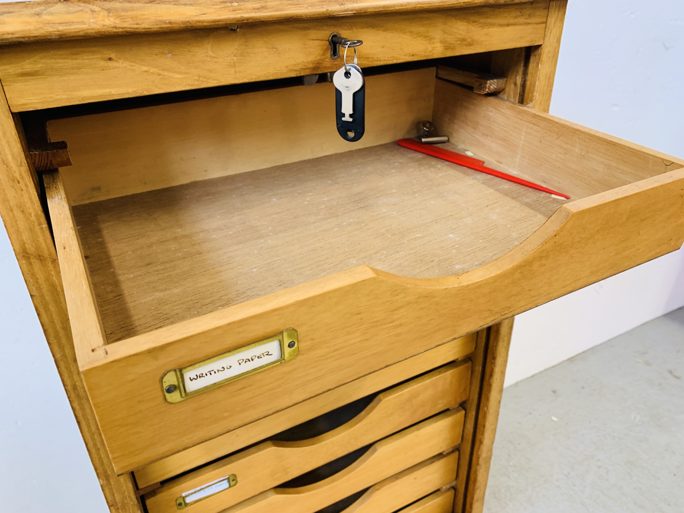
Operator: closest to cam between the metal key at pixel column 347, row 87 and the brass label holder at pixel column 229, row 366?
Robot: the brass label holder
Operator: how much deeper in the frame is pixel column 561, row 165 than pixel column 43, row 31
Robot: approx. 18 cm
Operator: Of pixel column 283, row 376 and pixel column 497, row 345, which one is farther from the camera?
Robot: pixel column 497, row 345
Operator: So is the white label card at pixel column 232, row 366 further from the camera than 100 cm, would you say?
Robot: no
